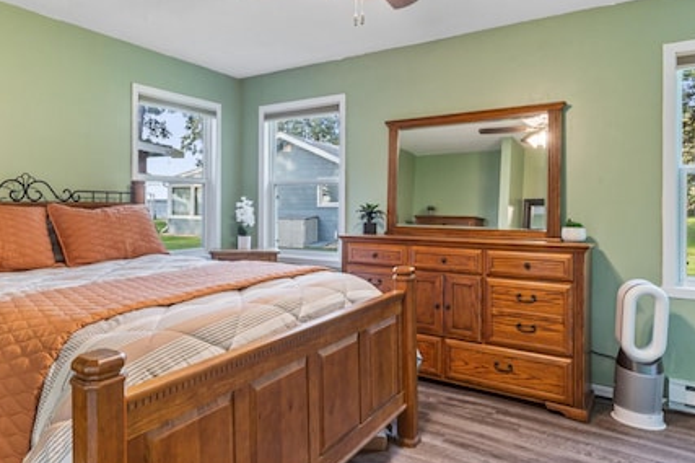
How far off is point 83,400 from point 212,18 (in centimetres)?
290

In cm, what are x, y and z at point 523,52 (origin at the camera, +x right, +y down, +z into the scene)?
(122, -126, 347)

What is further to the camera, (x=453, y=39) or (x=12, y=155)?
(x=453, y=39)

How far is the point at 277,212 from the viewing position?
4.81 m

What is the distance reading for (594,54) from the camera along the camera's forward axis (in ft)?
10.7

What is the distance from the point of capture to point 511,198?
349cm

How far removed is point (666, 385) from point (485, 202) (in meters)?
1.51

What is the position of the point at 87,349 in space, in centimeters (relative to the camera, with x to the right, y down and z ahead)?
(-71, 32, 130)

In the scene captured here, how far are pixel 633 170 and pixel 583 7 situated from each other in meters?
1.10

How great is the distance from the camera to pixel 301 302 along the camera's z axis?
1.96 metres

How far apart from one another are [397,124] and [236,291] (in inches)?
93.1

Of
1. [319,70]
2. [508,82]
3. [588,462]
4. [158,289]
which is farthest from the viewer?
[319,70]

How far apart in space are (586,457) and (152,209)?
3470 mm

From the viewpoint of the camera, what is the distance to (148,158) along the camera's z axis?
400 centimetres

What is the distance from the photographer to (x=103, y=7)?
302 cm

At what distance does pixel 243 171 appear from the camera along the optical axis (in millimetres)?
4828

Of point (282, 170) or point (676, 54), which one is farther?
point (282, 170)

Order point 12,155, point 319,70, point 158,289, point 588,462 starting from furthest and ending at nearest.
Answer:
point 319,70
point 12,155
point 588,462
point 158,289

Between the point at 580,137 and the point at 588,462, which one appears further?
the point at 580,137

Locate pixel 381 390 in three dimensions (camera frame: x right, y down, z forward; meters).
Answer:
(0.15, 0.74, 2.36)

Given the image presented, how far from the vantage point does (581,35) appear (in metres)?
3.28

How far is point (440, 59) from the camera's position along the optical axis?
378 cm

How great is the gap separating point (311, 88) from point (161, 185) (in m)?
1.59
